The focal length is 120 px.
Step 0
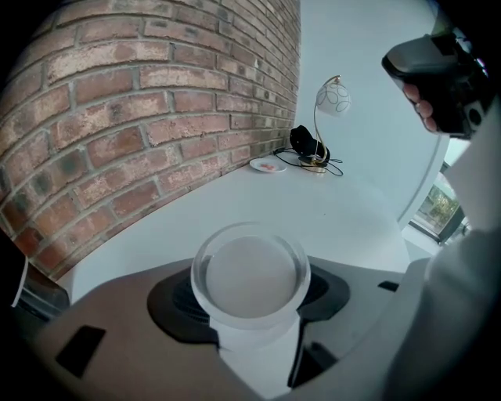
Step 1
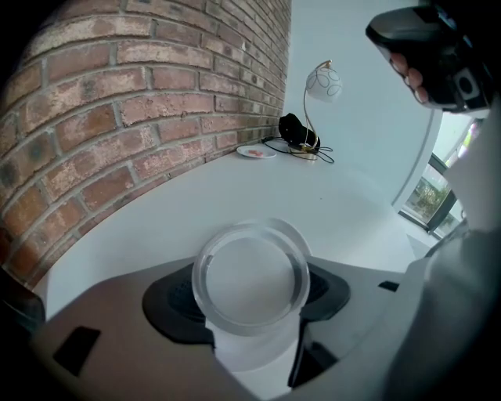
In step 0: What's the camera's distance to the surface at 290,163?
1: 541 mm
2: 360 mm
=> 1: 541 mm
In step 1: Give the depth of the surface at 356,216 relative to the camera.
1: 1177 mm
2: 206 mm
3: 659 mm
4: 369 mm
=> 2: 206 mm
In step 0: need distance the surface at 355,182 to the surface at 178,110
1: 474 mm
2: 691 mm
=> 2: 691 mm
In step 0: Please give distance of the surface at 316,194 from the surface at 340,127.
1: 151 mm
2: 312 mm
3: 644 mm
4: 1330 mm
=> 3: 644 mm
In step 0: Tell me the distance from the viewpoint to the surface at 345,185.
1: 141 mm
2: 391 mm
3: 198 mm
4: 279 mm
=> 2: 391 mm
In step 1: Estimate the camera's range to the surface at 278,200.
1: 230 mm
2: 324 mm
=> 1: 230 mm
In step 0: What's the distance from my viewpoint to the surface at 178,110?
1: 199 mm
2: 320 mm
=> 1: 199 mm
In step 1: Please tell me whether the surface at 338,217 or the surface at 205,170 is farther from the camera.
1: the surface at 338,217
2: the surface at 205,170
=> 2: the surface at 205,170
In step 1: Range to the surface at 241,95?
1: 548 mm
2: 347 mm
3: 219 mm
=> 2: 347 mm
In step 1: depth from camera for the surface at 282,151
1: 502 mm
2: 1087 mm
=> 1: 502 mm
